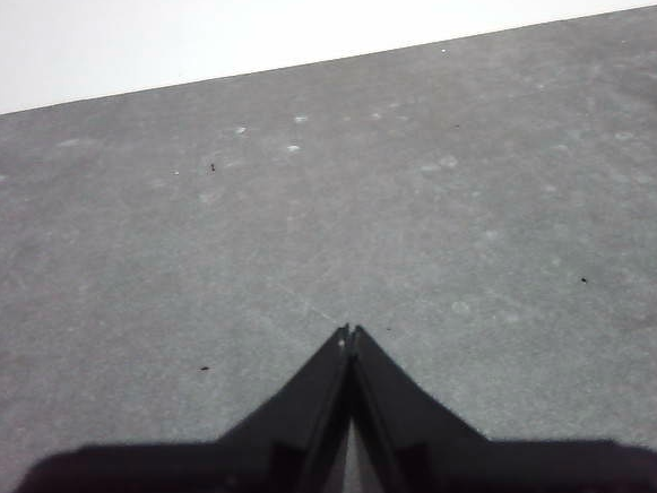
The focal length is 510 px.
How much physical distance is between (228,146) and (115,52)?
27.9 centimetres

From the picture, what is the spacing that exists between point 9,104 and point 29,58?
71 millimetres

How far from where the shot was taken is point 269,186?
1.437 feet

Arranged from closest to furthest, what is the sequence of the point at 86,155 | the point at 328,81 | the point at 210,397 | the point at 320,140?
1. the point at 210,397
2. the point at 320,140
3. the point at 86,155
4. the point at 328,81

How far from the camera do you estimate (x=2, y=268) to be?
385mm

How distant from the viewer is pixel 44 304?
0.342 m

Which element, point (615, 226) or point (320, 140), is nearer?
point (615, 226)

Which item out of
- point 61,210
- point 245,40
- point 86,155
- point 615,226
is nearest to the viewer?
point 615,226

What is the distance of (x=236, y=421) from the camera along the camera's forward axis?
0.814 feet

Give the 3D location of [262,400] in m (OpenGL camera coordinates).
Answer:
(-0.032, -0.076, -0.256)

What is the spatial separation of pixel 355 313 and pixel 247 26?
0.525 metres

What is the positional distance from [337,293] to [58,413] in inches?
6.25

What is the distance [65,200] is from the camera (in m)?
0.462

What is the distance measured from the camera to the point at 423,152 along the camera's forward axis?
454mm

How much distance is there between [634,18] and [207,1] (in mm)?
591

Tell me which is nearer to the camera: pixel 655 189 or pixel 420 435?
pixel 420 435

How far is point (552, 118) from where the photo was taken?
47.7 cm

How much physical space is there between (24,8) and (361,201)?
0.519 m

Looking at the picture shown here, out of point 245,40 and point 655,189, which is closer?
point 655,189

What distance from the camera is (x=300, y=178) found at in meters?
0.443

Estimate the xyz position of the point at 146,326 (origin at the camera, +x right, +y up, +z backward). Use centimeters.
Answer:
(-10.8, -4.7, -31.2)

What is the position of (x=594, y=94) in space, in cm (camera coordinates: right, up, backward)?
(26.9, 15.4, -51.0)

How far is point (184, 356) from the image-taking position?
28.8 cm
